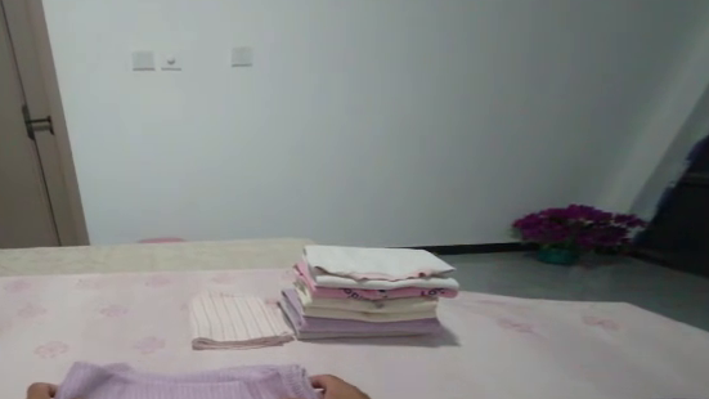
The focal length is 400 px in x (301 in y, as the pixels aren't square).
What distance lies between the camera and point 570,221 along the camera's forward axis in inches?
107.01

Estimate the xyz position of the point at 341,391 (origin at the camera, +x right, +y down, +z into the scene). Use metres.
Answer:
(-0.001, 0.244, 0.376)

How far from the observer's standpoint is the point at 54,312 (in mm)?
551

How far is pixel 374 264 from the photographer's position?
62.9cm

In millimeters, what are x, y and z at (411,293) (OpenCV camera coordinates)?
(80, 169, 603)

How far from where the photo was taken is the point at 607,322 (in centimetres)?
81.5

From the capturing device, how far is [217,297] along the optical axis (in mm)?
638

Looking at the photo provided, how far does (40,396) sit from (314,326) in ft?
1.29

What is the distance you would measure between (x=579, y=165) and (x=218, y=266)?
2.21 meters

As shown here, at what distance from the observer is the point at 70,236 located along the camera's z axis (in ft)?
5.91

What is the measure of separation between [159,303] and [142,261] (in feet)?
0.83

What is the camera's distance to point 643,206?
2.86 m

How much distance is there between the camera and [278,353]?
53.2 centimetres

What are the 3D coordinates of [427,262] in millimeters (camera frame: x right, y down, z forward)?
(105, 123, 663)

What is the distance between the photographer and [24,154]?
1.69 m
